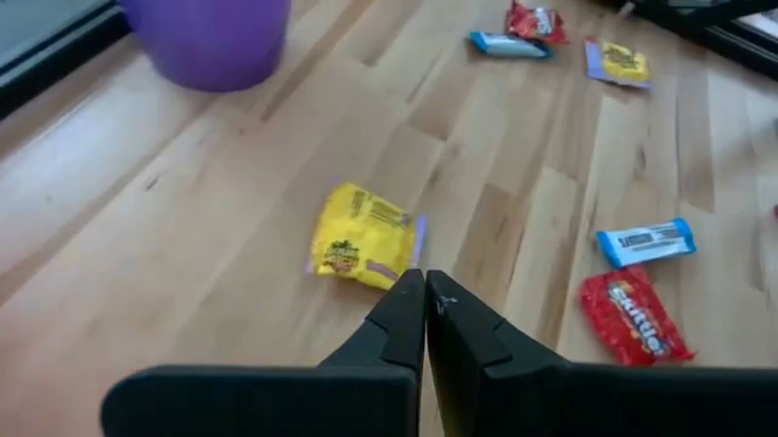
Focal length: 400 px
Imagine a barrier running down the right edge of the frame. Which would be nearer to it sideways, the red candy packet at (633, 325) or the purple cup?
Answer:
the red candy packet
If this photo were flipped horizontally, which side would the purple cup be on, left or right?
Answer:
right
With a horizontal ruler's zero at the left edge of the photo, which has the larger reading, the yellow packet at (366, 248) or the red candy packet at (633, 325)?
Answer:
the red candy packet
